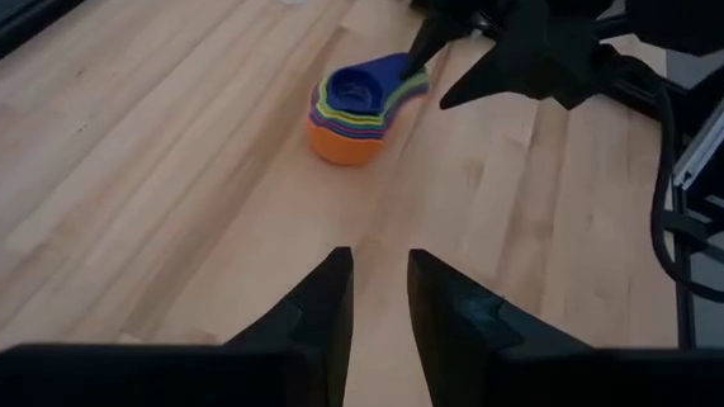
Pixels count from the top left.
1. Do you think the spot at (x=346, y=161) or the spot at (x=364, y=354) is closer to the camera?
the spot at (x=364, y=354)
2. How far away does the spot at (x=563, y=227) sit from the point where this was shot in inches?
roughly 18.0 inches
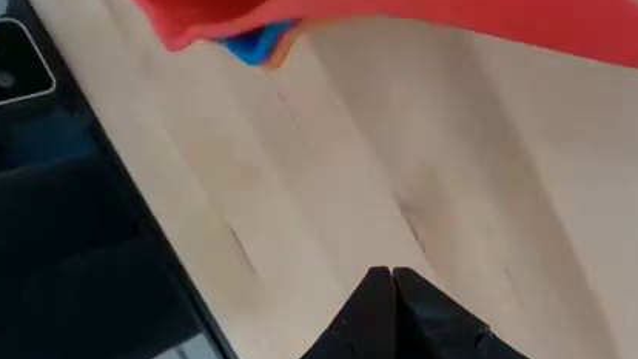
3. Do you think the spot at (x=190, y=287) or the spot at (x=443, y=161) is closer to the camera?
the spot at (x=443, y=161)
4. How far away does the spot at (x=384, y=156) sit from the point where this was shot in inches?
roughly 6.8 inches
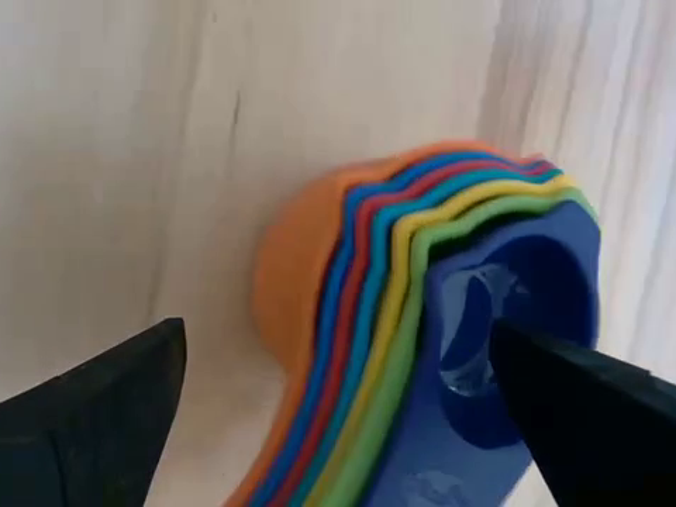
5. Do you think the spot at (x=64, y=320) or the spot at (x=303, y=334) is closer to the camera?
the spot at (x=303, y=334)
6. How far away does the spot at (x=493, y=330) sit from the point where this was shot in inches?
roughly 4.3 inches
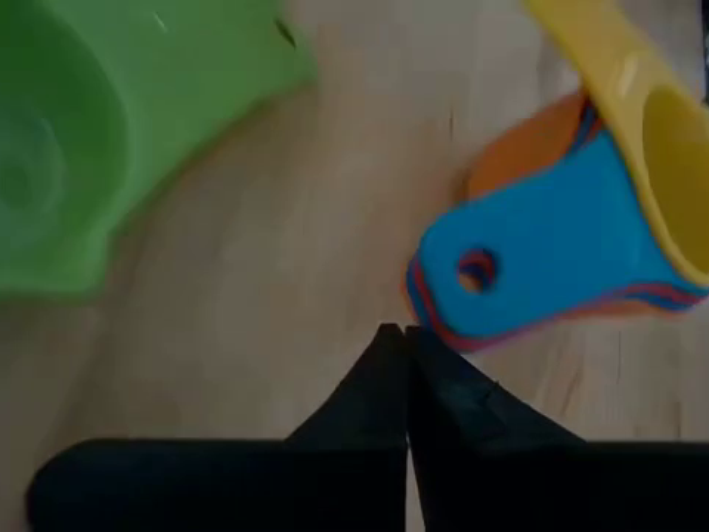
7. How far away does the spot at (x=538, y=204) sit from the point where this was shot in inches?
roughly 4.5 inches
